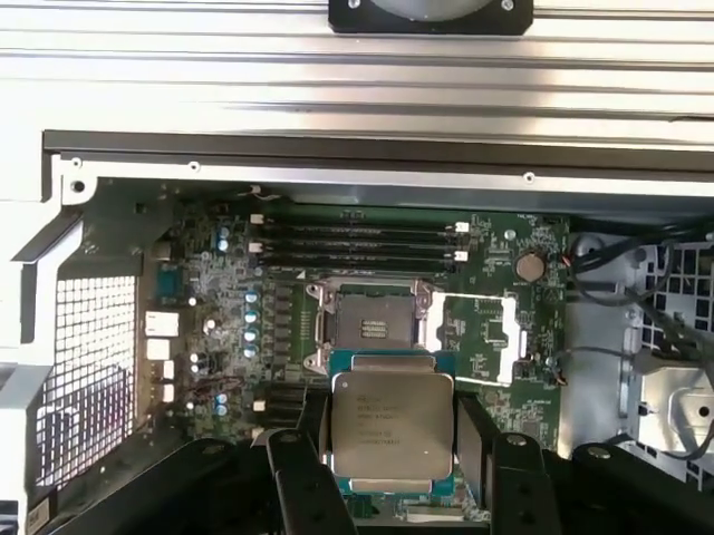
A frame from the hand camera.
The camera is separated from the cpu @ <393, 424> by 6.1 inches.
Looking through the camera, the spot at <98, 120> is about 7.2 inches away.
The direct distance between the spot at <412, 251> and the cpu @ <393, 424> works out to 7.5 inches.
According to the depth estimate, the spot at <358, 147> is 7.1 inches from the camera.
